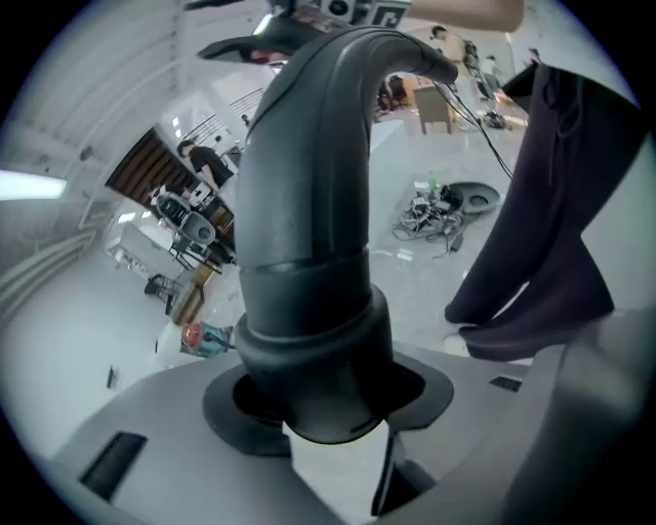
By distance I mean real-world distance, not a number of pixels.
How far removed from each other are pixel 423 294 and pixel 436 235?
49.3cm

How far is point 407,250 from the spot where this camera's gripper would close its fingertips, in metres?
1.127

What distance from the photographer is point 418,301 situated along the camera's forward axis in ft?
2.780

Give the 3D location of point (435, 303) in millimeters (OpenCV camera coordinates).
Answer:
(635, 226, 802)

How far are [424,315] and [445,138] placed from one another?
2.638 metres

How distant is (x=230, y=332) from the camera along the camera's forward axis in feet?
4.651

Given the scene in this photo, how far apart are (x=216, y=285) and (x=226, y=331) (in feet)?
3.941

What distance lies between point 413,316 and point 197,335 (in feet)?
5.764

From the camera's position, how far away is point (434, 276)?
888 mm

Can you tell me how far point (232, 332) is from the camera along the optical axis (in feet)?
4.716

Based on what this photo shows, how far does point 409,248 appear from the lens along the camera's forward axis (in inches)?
42.04

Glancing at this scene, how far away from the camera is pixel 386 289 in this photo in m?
0.974

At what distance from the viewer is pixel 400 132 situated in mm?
1045

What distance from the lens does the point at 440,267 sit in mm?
896

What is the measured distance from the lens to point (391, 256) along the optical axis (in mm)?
1099

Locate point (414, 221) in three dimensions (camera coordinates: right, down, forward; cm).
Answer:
(69.1, -34.3, 112.3)

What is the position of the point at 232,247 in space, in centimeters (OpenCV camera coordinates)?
(-146.4, -26.6, 215.9)

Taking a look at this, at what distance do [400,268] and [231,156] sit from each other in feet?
11.826

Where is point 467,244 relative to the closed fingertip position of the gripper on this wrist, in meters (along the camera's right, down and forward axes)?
(0.975, -0.197, 0.761)

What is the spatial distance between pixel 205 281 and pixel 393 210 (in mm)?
3327
